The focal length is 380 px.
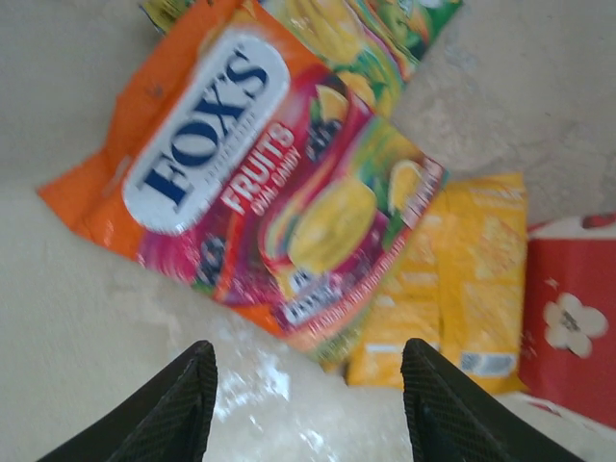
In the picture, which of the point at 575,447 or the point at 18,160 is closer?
the point at 18,160

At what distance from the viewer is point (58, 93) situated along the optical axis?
0.165 m

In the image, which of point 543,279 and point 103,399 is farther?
point 543,279

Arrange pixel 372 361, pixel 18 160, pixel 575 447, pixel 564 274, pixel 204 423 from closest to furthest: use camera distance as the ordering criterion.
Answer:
pixel 204 423
pixel 18 160
pixel 372 361
pixel 564 274
pixel 575 447

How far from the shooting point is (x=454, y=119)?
26.6cm

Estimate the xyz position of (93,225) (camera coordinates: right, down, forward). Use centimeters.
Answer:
(-9.2, -0.1, 16.3)

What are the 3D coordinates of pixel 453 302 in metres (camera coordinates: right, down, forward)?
(0.095, 0.047, 0.238)

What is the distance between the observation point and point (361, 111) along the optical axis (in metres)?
0.188

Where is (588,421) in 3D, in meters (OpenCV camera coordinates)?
(0.170, 0.115, 0.222)

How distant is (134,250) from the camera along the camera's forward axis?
0.167m

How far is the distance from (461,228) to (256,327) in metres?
0.142

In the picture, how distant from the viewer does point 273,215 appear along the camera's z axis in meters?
0.177

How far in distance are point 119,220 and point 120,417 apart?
0.120 m

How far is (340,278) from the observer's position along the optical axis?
0.627ft

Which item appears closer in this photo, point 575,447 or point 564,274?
point 564,274

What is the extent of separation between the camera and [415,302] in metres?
0.225

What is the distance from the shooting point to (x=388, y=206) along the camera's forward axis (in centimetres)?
19.4

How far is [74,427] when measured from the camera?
0.164 meters

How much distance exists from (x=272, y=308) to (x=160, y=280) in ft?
0.184

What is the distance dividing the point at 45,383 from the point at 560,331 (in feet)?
0.940

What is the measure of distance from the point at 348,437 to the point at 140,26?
25.1 centimetres

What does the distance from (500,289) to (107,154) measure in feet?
0.814

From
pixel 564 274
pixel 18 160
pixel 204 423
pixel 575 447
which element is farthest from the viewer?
pixel 575 447
